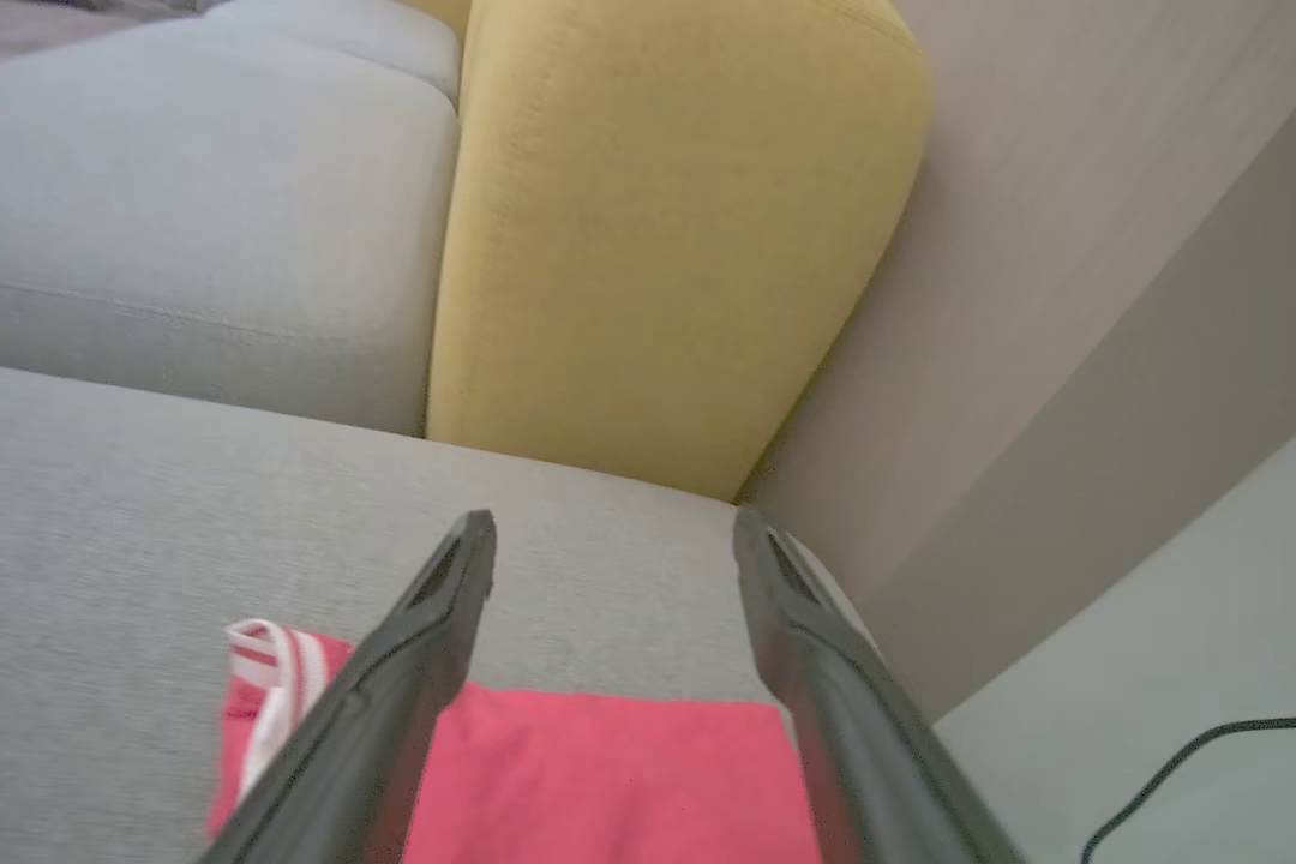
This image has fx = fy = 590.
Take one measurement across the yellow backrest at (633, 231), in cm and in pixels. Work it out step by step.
Real size ≈ 31.2 cm
Opposite edges: (450, 212), (878, 257)
Apparent size = √((878 - 450)² + (257 - 212)²) = 430 px
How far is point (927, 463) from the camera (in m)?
0.41
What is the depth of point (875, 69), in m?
0.37
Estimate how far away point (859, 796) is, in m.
0.06
